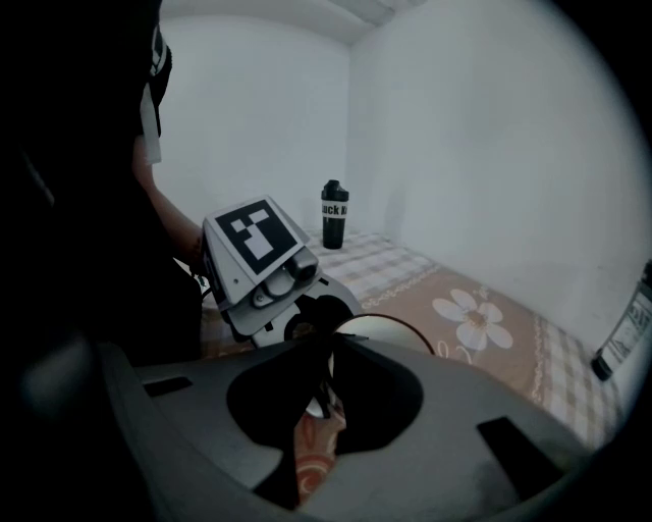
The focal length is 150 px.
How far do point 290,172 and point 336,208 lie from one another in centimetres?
36.4

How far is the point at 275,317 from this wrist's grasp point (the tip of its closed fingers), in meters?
0.041

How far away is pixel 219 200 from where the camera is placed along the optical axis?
0.541 meters

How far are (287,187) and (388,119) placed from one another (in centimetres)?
52.2

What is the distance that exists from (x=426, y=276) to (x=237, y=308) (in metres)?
0.417

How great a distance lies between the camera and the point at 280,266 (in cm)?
13.4

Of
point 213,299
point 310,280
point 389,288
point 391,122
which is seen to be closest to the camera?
point 310,280

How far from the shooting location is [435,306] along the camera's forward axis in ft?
0.853

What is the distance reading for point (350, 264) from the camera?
41.6 cm

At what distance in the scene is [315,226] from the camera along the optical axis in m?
0.804

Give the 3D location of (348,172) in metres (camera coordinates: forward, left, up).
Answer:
(0.738, -0.115, 0.445)

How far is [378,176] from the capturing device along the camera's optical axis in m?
0.589

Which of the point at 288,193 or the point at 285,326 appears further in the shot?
the point at 288,193

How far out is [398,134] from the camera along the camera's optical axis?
0.453m

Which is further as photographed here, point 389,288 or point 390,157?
point 390,157

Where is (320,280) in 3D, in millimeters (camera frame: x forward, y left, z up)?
(174, 7, -26)

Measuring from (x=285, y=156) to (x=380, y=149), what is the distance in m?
0.411

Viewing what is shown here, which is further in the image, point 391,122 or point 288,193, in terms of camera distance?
point 288,193

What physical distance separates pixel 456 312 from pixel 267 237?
34.8 cm

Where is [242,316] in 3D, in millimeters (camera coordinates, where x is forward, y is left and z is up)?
(109, 67, -47)

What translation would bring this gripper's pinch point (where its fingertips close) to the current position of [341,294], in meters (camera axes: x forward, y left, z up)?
(0.065, -0.024, 0.012)

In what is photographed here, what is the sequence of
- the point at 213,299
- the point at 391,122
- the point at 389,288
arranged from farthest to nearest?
the point at 391,122, the point at 389,288, the point at 213,299

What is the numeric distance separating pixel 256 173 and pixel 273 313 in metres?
0.658

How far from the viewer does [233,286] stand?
0.294ft

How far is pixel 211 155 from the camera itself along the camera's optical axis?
45.3 centimetres

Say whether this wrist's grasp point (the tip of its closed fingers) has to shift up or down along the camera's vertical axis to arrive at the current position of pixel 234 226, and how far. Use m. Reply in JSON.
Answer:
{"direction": "up", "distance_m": 0.076}

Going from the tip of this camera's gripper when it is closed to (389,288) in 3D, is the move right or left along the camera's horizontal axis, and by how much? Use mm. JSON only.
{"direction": "right", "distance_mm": 145}
